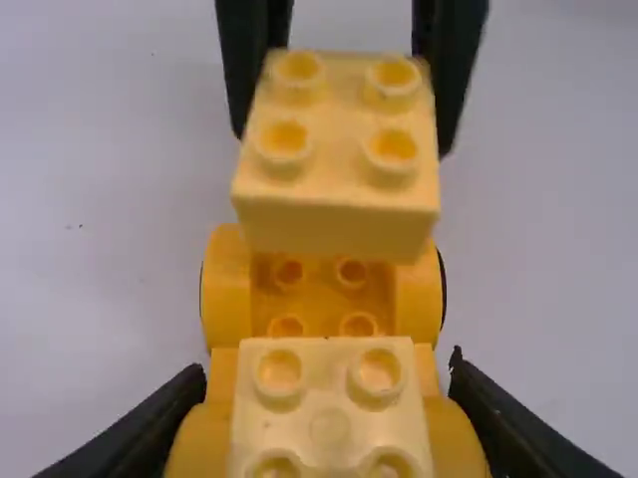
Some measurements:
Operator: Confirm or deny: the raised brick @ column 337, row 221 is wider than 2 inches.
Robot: No.
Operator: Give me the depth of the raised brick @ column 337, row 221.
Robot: 6.4 centimetres.
